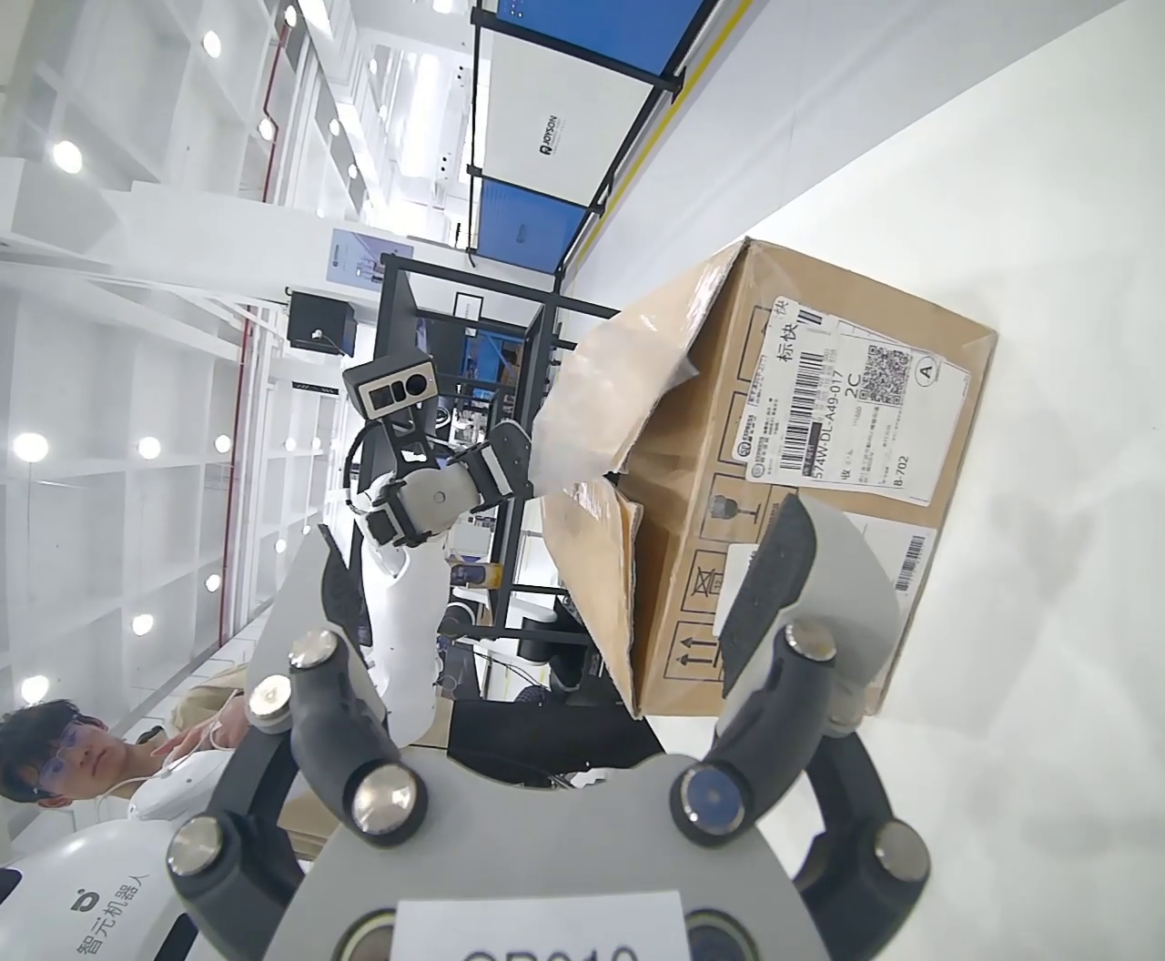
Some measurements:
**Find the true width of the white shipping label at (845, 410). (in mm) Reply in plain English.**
To grasp the white shipping label at (845, 410), the gripper must open about 83 millimeters.

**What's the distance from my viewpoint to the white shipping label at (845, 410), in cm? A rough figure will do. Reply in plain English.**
The white shipping label at (845, 410) is at a depth of 22 centimeters.

